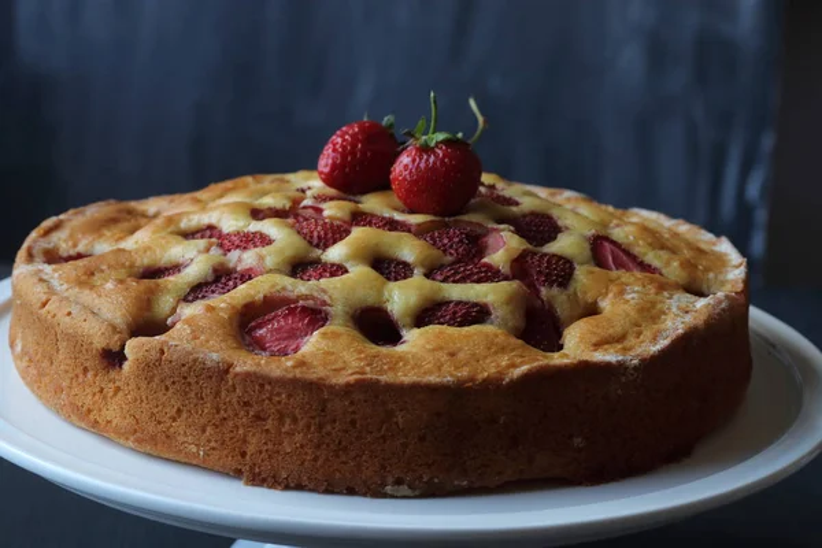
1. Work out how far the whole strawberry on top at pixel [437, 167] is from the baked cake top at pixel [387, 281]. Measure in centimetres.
4.9 cm
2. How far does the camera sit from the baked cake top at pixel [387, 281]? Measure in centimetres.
49.6 cm
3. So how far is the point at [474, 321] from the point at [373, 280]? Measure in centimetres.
3.4 cm
